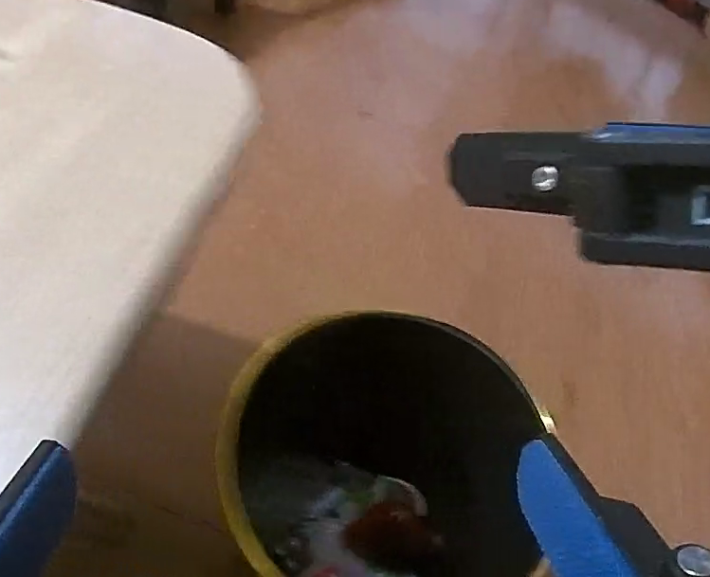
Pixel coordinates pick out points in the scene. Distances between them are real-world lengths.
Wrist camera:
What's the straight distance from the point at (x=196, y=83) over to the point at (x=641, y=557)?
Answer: 271 mm
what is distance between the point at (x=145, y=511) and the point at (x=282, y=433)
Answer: 179 mm
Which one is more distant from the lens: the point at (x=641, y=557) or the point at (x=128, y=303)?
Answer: The point at (x=128, y=303)
